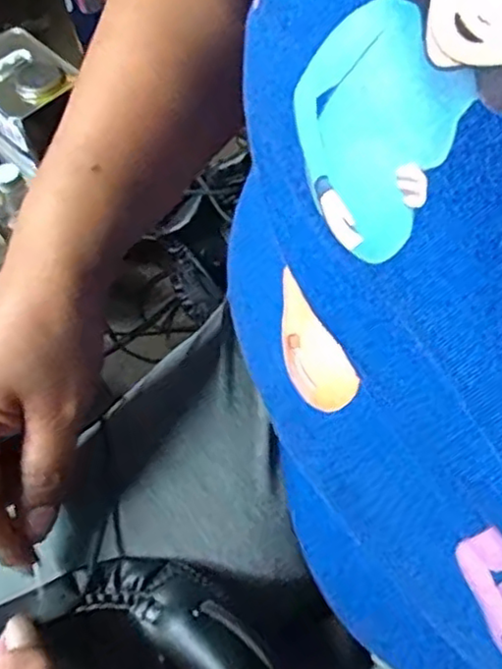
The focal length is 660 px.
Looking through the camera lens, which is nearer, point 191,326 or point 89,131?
point 89,131

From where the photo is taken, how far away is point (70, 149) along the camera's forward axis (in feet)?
0.954

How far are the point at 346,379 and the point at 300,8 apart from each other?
107 mm

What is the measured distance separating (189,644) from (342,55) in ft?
0.736

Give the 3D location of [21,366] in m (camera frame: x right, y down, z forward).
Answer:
(-0.093, 0.013, 0.267)

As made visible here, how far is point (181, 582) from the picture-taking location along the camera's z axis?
0.290 meters

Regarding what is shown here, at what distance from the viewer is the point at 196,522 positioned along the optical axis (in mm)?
308

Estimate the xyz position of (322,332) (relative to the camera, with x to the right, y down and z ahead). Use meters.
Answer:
(0.023, -0.001, 0.210)

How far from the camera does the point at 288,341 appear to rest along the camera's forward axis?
0.221 metres

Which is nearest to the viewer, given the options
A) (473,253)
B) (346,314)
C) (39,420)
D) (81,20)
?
(473,253)

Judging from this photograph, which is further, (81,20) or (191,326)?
(81,20)

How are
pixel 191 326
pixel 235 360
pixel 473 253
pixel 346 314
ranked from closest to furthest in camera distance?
pixel 473 253 → pixel 346 314 → pixel 235 360 → pixel 191 326

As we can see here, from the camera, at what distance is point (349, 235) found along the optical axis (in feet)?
0.533

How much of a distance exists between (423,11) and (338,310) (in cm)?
7.8

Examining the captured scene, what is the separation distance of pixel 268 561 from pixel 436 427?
172 mm

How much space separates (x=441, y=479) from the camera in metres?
0.179

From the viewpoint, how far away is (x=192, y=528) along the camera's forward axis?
307mm

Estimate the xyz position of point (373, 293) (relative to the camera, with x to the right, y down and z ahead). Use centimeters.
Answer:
(3.1, -1.0, 16.3)

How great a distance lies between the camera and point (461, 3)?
0.137 metres

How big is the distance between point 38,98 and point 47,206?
555 mm

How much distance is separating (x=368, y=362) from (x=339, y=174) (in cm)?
5.2

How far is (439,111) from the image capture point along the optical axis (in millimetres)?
139

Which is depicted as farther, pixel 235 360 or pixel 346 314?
pixel 235 360
